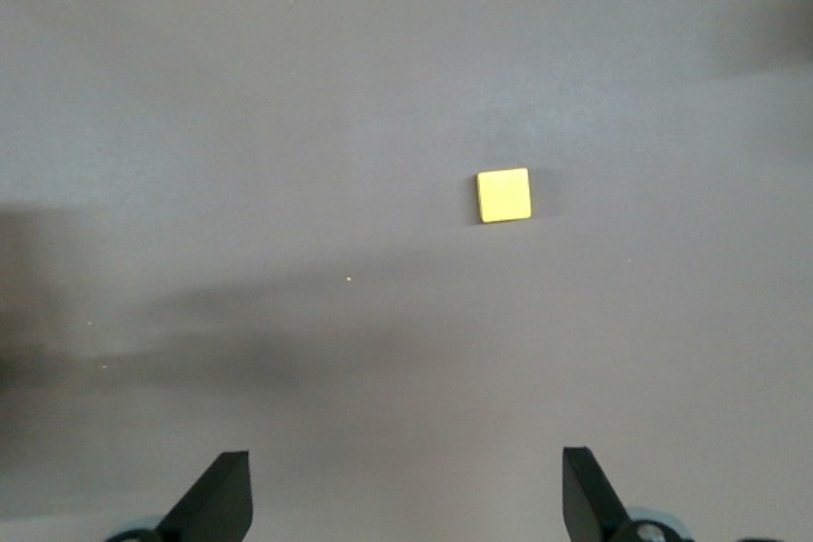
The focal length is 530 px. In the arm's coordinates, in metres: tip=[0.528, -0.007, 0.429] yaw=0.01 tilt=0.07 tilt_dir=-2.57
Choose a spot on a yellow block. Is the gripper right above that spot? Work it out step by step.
Yellow block: pixel (503, 188)
Going straight down, the gripper lands at: (450, 261)
Offset right in the image ≈ 0.056 m
Offset up in the image ≈ 0.078 m
Image right, in the arm's axes = (cos(yaw), sin(yaw)) = (cos(0.01), sin(0.01)) = (1.000, 0.010)
Image up, in the arm's axes = (-sin(yaw), cos(yaw)) = (-0.010, 1.000)
Move = offset right × image right + offset up × image up = 0.056 × (1.000, 0.010) + 0.078 × (-0.010, 1.000) = (0.055, 0.079) m
Target = tip + move = (0.528, -0.007) + (0.055, 0.079) = (0.583, 0.072) m
Distance to move = √(0.055² + 0.079²) = 0.096 m
Lined up (within 0.02 m)? 0.096 ≥ 0.02, so no
